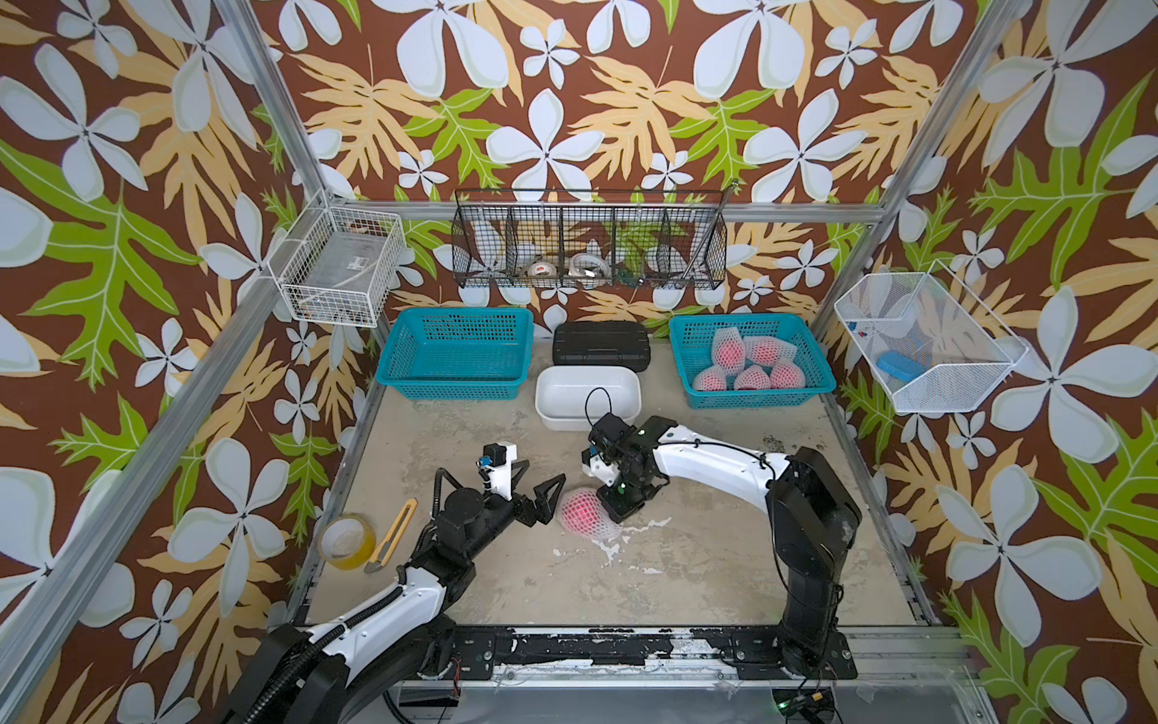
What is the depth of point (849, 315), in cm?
107.9
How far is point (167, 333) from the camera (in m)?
0.583
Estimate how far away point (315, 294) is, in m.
0.775
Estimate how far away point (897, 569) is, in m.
0.872
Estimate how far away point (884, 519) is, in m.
0.966
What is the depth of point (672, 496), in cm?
95.1
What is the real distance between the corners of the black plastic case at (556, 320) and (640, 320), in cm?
23.3
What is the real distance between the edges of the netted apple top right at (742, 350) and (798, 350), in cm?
13.7
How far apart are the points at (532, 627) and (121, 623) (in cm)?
55.5
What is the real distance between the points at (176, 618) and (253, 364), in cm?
37.9
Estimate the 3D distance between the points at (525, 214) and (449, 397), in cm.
46.8
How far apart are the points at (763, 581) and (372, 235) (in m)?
1.068
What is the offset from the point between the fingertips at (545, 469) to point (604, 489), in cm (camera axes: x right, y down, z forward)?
10.8, 3.1, -2.0
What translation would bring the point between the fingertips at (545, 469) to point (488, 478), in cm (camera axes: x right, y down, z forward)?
-8.4, -0.7, -10.6
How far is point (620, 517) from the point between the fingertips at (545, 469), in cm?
15.9
